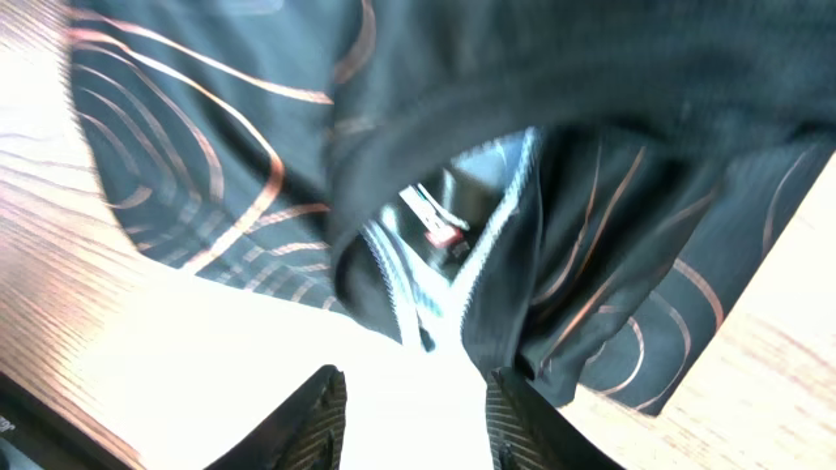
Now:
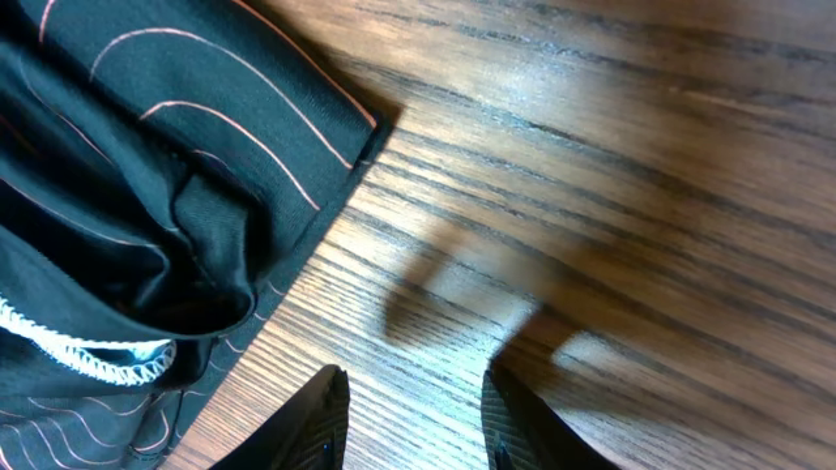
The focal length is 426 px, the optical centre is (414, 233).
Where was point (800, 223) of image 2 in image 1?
out of view
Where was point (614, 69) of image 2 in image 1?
out of view
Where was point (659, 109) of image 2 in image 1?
out of view
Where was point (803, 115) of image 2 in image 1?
out of view
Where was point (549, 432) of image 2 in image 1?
on the gripper
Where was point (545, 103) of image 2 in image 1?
out of view
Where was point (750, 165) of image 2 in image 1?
out of view
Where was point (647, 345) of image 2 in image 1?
out of view
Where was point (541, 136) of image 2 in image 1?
out of view
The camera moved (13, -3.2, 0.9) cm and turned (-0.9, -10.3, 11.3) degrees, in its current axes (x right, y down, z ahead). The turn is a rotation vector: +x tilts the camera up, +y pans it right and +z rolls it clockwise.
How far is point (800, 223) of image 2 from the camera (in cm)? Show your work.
Same point in image 1: out of view, so can't triangulate
Estimated depth ~ 6.1 cm
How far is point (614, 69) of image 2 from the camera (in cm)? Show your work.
Same point in image 1: out of view, so can't triangulate
Estimated depth ~ 6.3 cm
